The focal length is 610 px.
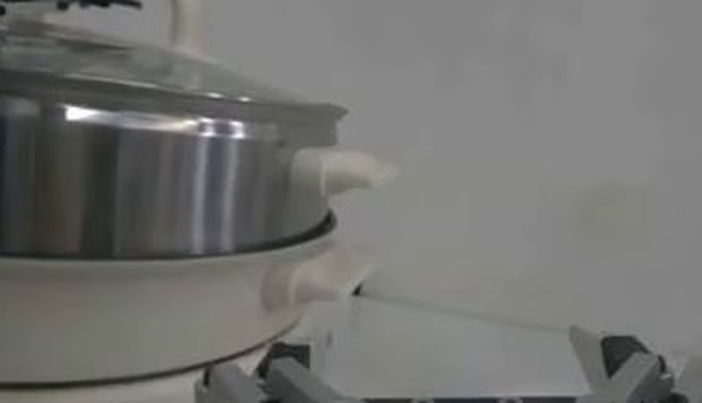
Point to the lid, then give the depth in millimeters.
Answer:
(108, 69), 281 millimeters

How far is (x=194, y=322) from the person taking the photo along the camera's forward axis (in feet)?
0.989

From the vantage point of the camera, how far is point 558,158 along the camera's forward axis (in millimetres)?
645

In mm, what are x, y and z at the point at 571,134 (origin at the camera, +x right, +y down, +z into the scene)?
(238, -73, 638)

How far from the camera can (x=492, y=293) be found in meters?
0.689

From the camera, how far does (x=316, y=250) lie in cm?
34.8

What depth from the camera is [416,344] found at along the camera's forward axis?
23.51 inches

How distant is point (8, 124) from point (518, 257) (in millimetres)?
539

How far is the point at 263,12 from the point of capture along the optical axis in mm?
718

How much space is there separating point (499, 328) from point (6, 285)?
1.707 ft

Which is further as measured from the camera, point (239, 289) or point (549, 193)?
point (549, 193)

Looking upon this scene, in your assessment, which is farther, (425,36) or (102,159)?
(425,36)

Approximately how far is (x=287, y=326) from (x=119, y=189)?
0.411ft

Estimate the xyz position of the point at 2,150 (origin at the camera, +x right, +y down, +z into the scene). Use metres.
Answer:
(-0.132, -0.019, 0.251)

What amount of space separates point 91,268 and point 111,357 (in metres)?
0.044

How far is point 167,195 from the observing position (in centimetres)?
27.6

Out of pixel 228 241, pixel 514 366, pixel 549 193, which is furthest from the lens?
pixel 549 193

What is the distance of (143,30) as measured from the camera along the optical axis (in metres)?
0.755
